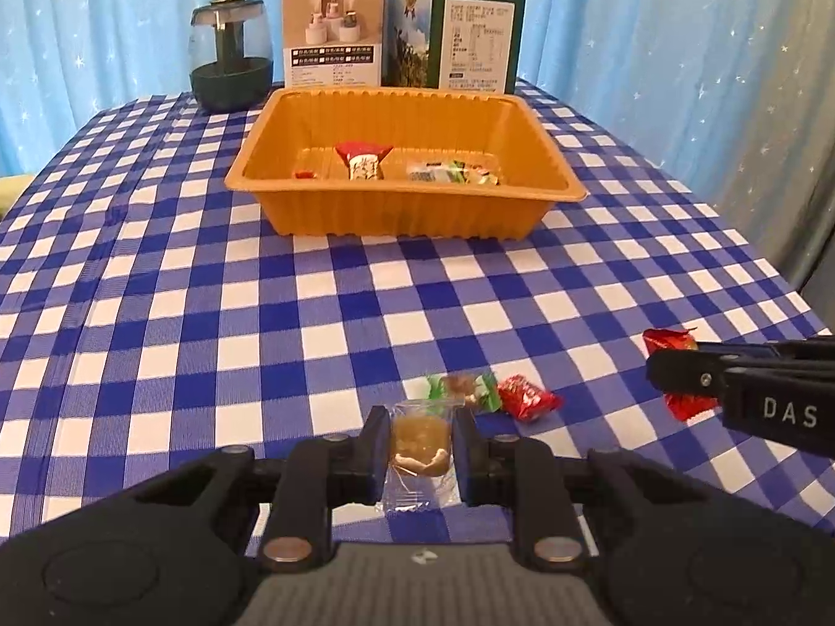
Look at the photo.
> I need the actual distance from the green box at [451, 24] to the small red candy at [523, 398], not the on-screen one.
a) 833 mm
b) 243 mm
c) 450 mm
c
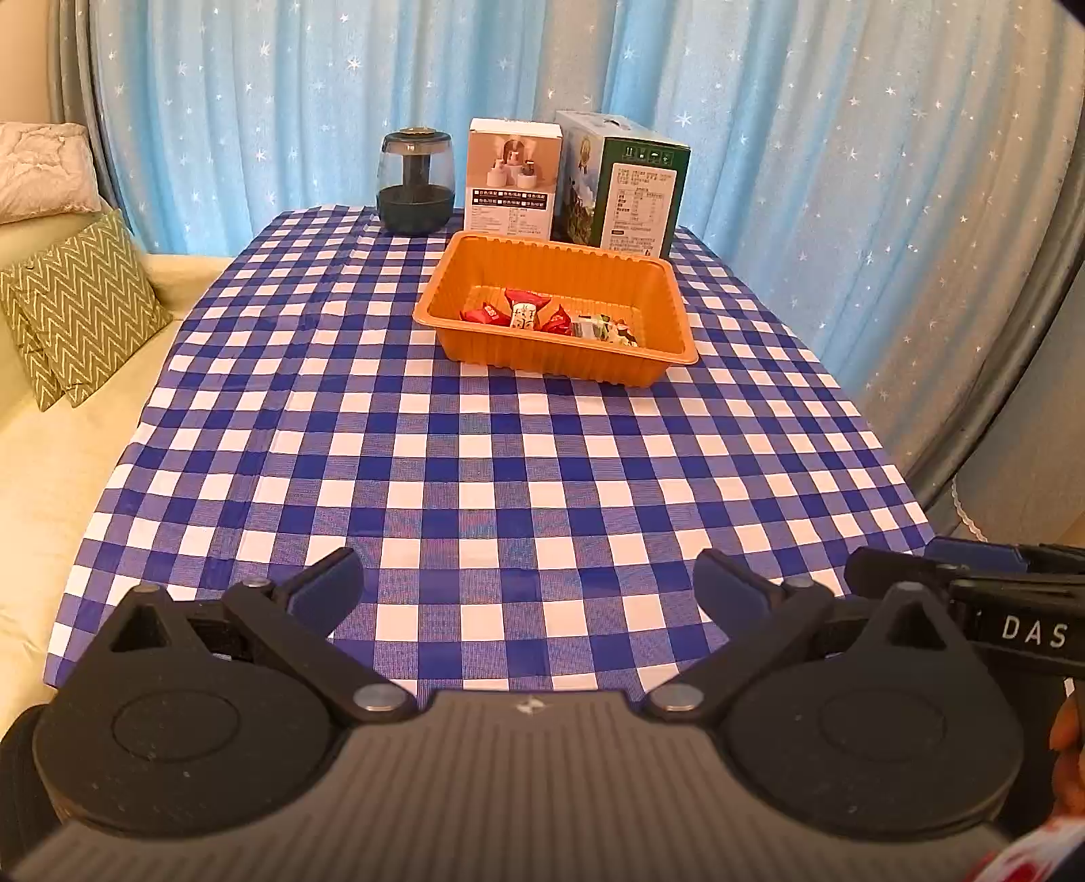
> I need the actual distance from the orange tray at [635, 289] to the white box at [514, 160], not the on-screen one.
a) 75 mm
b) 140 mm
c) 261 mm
c
